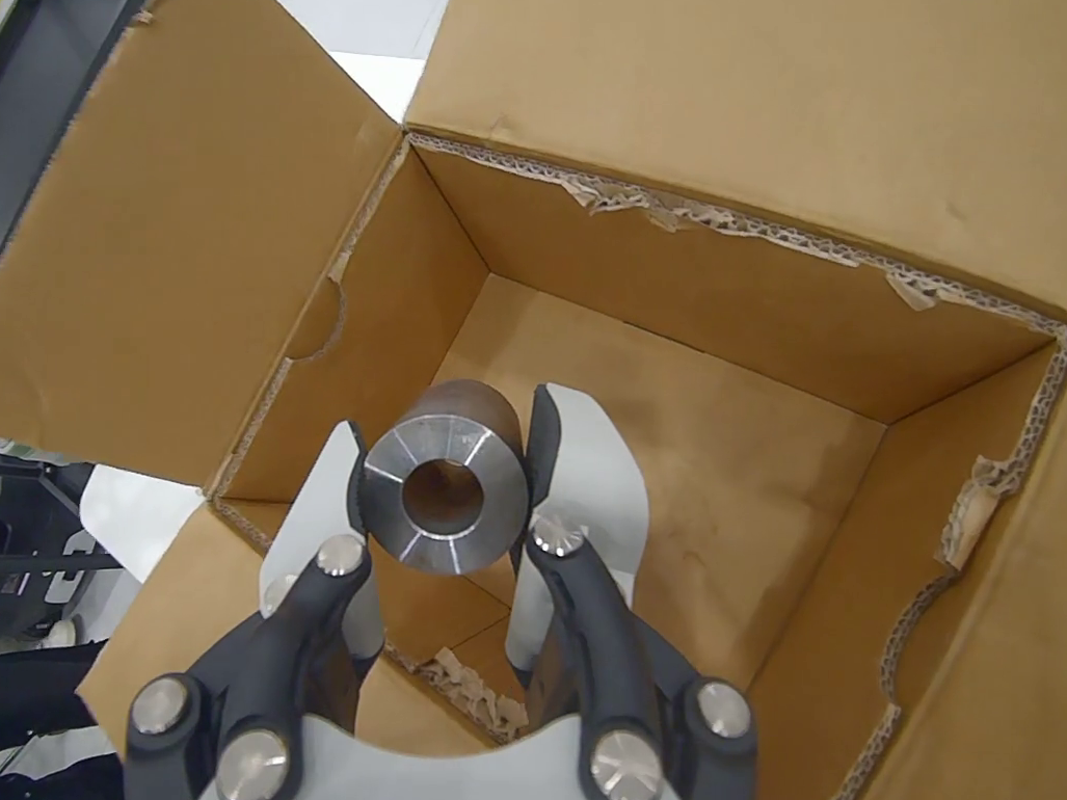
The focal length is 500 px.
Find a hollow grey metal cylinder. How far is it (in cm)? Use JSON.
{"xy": [444, 494], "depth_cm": 11.4}
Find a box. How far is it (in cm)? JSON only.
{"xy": [799, 188], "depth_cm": 19.0}
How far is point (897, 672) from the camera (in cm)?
16.9
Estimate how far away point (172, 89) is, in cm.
19.3
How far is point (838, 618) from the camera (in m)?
0.235
